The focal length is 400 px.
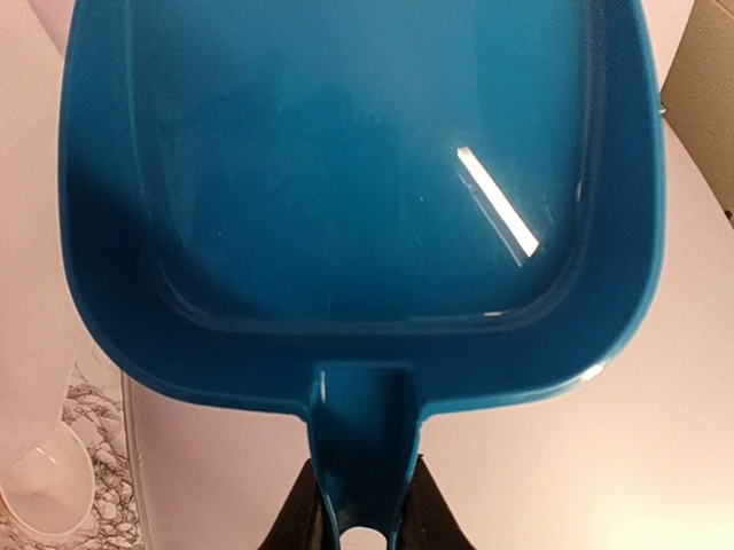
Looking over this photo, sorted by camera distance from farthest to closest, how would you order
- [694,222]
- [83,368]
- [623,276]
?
1. [694,222]
2. [83,368]
3. [623,276]

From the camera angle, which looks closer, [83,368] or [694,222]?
[83,368]

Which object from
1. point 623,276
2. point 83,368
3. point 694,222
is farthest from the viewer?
point 694,222

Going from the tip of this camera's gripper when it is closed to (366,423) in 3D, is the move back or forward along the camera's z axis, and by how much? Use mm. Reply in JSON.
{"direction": "back", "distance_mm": 24}

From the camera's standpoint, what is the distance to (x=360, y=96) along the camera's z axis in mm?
79

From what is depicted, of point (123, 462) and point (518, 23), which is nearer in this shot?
point (518, 23)

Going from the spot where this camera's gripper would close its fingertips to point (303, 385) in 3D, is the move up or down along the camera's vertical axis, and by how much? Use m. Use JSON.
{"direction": "up", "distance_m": 0.032}

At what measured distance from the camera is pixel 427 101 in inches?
3.13

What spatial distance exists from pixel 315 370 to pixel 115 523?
0.490 m

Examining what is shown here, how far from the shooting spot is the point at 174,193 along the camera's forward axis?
8.2 cm

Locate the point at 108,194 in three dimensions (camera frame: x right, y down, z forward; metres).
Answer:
(-0.052, -0.016, 0.070)

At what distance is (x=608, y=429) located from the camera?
453 millimetres

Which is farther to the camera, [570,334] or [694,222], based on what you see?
[694,222]

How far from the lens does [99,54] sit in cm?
6.3

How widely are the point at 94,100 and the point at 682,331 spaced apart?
74.7 cm

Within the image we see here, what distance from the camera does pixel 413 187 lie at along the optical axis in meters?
0.082

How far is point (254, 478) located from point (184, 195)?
0.478m

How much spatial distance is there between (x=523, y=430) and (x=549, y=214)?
0.475 m

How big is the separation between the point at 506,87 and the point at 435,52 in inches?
0.69

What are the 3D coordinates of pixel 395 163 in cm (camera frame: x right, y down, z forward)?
(0.8, -2.3, 8.1)

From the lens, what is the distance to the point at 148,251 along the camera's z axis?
8.1 cm

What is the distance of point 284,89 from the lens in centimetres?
7.9

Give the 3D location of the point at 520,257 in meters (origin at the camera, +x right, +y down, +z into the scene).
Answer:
(0.036, -0.003, 0.083)

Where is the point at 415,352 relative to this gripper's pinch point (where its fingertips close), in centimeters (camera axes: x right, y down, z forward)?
(1.0, -3.6, -1.7)

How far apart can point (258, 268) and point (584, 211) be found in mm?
74

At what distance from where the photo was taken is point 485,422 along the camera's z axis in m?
0.468

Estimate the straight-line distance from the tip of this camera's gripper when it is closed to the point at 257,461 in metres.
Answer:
0.437
